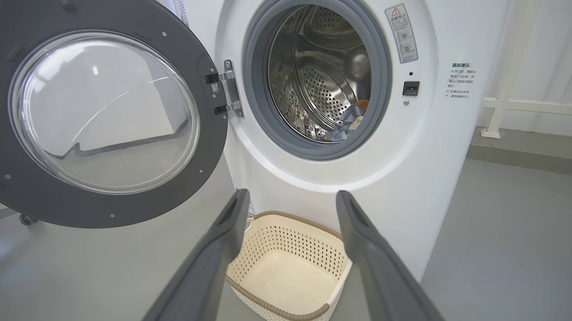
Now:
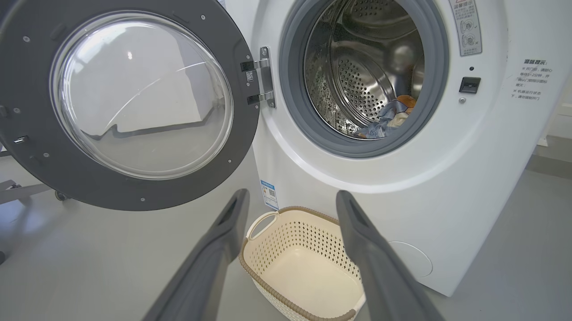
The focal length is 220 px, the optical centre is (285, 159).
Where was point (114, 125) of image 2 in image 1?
[77, 144]
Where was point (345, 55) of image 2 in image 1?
[309, 65]
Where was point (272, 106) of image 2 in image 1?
[240, 115]
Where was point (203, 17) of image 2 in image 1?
[164, 33]
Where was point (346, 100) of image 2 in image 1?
[314, 106]
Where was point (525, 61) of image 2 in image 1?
[453, 65]
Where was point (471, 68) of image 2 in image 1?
[410, 73]
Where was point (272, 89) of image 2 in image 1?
[239, 99]
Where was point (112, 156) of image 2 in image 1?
[77, 173]
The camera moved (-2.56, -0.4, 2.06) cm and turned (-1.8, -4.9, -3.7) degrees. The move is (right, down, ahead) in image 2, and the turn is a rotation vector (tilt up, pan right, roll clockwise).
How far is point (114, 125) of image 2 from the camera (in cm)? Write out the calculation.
Same point in image 1: (77, 144)
Lens distortion: too large to triangulate
Estimated depth: about 36.7 cm
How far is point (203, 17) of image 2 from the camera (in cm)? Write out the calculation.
Same point in image 1: (164, 33)
Lens distortion: small
With the camera's turn undone = (164, 33) rotated by (1.8, 4.9, 3.7) degrees = (194, 22)
Parallax in x = 194 - 203 = -9 px, too small to triangulate
Estimated depth: about 39.4 cm
